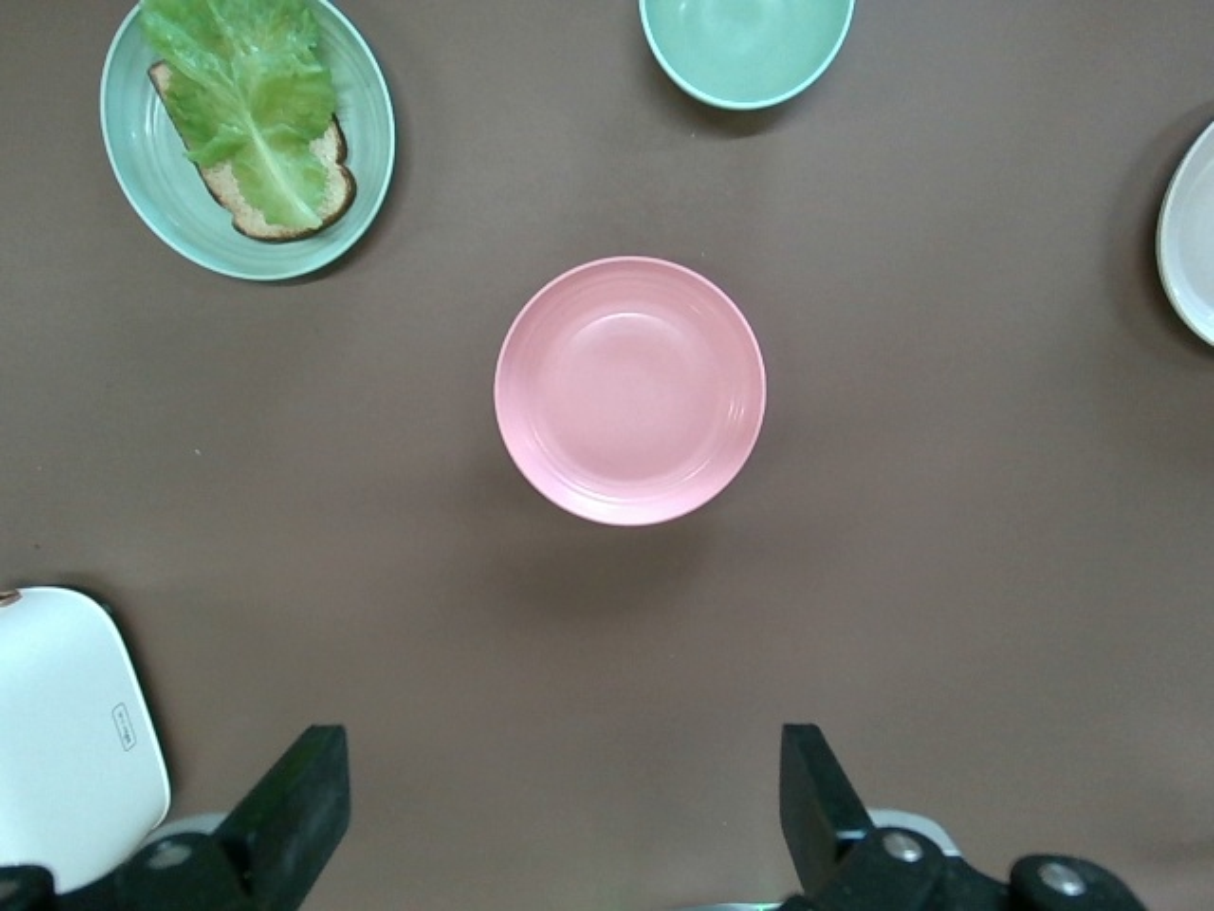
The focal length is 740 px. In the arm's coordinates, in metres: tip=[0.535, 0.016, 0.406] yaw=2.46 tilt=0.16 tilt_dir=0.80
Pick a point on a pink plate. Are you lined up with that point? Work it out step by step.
Pink plate: pixel (630, 390)
Spot straight below the gripper: (606, 412)
Offset right in the image ≈ 0.019 m
Offset up in the image ≈ 0.017 m
Image right, in the arm's axes = (cos(yaw), sin(yaw)) = (cos(2.46), sin(2.46)) = (-0.777, 0.630)
Image up, in the arm's axes = (-sin(yaw), cos(yaw)) = (-0.630, -0.777)
Move = offset right × image right + offset up × image up = 0.019 × (-0.777, 0.630) + 0.017 × (-0.630, -0.777) = (-0.025, -0.001) m
New position = tip + move = (0.535, 0.016) + (-0.025, -0.001) = (0.510, 0.015) m
Length of the move = √((-0.025)² + (-0.001)²) = 0.025 m
Lined up (within 0.02 m)? 0.025 ≥ 0.02, so no
